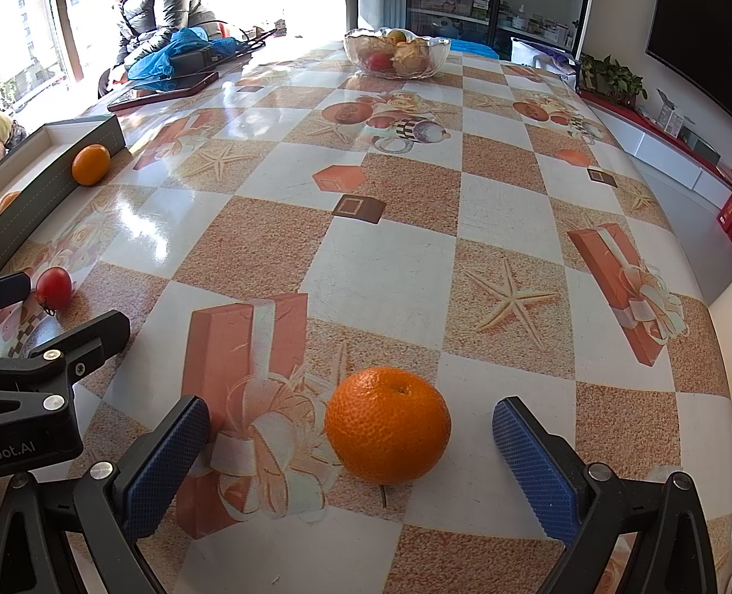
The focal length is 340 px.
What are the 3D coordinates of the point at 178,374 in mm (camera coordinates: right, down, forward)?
(-73, 30, 116)

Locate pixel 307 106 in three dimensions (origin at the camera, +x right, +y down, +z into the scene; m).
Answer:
(-0.050, -0.169, 0.264)

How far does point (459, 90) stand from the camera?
0.314 meters

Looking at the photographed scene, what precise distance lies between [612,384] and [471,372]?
0.070 m

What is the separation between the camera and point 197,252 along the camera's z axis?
0.155 m

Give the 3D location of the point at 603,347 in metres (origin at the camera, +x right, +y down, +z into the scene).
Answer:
(0.111, 0.023, 0.129)

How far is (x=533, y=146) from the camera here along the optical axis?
9.47 inches

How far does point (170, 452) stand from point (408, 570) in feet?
0.261

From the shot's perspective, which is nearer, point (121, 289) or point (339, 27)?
point (121, 289)

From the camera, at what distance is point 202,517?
0.085 meters

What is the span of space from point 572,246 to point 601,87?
6.926 feet

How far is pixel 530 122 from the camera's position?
10.76 inches

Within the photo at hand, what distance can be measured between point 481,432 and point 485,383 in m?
0.020

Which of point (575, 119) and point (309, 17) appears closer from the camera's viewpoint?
point (575, 119)

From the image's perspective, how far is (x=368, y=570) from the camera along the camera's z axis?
8.0 centimetres

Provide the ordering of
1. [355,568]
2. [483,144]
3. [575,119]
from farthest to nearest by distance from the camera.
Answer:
[575,119] → [483,144] → [355,568]

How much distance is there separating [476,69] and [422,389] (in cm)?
47.9

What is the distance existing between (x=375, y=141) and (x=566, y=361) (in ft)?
0.614

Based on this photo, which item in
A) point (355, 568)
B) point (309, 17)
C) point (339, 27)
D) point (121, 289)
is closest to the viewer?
point (355, 568)

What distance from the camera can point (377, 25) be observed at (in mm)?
1135

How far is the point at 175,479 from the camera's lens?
75mm

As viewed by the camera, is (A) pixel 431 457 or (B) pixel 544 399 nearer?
(A) pixel 431 457

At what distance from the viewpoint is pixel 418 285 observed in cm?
14.7
